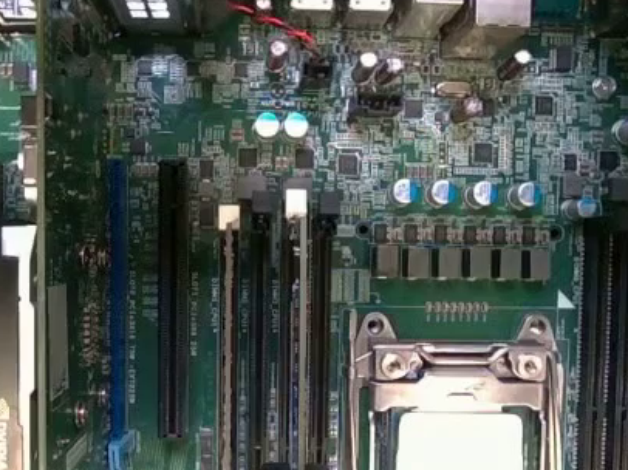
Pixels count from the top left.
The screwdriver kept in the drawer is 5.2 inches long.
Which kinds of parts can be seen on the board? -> Capacitors, slots, memory modules, chips, processor socket, red wires
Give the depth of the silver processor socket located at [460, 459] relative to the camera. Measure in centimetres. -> 20.2 centimeters
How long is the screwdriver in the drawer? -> 5.2 inches
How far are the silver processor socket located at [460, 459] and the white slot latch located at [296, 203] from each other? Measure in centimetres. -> 10.1 centimeters
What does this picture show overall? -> It shows a close view from above of a green computer motherboard with slots, capacitors and a metal-framed processor socket.
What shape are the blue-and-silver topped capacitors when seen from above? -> Round
